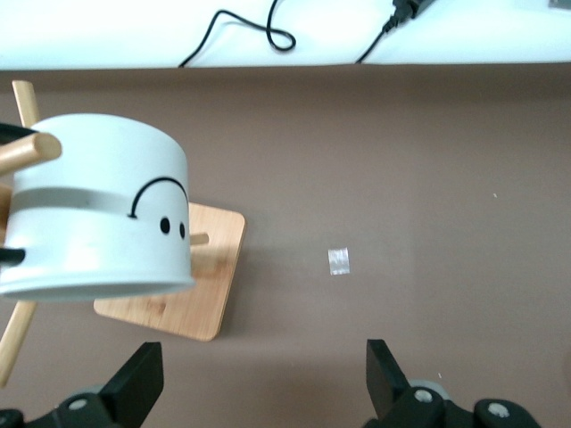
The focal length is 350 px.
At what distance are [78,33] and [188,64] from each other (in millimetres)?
195

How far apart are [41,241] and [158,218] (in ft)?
0.160

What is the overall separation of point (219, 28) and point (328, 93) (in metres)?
0.203

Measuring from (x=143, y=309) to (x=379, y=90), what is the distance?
42.6cm

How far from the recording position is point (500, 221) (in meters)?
0.430

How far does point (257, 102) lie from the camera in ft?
1.610

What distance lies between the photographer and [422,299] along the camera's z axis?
413 mm

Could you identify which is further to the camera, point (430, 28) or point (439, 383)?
point (430, 28)

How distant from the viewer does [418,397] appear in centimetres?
10.3

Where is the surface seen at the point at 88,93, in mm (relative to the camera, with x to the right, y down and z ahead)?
(-297, -186, 511)

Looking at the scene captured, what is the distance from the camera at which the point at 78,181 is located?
0.506 feet

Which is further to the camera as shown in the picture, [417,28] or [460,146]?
[417,28]

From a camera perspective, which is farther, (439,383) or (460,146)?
(460,146)

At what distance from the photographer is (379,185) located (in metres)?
0.450

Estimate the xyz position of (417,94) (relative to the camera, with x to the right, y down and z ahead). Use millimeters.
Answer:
(179, -173, 479)

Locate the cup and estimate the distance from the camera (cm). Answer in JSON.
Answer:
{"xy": [99, 214], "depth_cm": 15.3}

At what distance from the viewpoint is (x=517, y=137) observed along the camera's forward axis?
45.5 cm

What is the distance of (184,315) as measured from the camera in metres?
0.413
